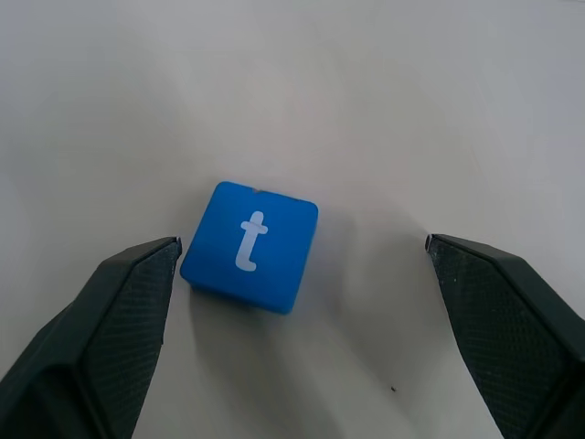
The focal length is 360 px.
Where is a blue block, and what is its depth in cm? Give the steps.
Position in the image: (249, 251)
Endpoints: (198, 229), (305, 261)
Apparent span = √((305 - 198)² + (261 - 229)²) = 112 px
Real span ≈ 3.3 cm
Distance from the camera = focal length × real span / apparent span = 360 × 3.3 / 112 = 10.6 cm
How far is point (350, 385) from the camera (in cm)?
9.6
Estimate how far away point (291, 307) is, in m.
0.096
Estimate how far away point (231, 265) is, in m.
0.100
